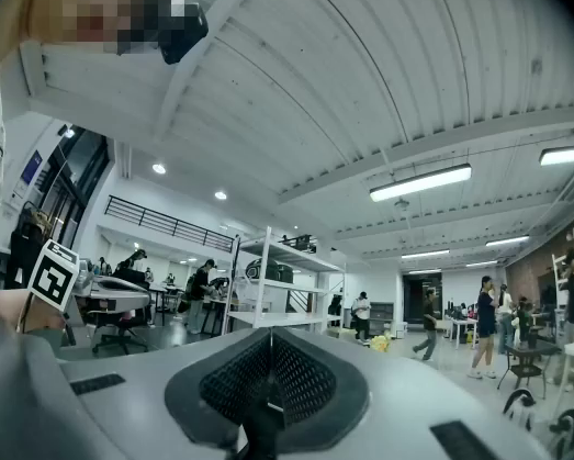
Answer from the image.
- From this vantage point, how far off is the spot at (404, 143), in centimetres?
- 156.6 cm
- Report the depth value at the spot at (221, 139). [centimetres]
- 180.8 cm
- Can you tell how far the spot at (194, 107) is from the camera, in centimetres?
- 137.5 cm
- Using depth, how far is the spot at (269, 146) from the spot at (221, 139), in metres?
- 0.588 m
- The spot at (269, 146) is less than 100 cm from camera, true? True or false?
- False
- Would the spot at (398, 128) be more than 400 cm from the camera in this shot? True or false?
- False
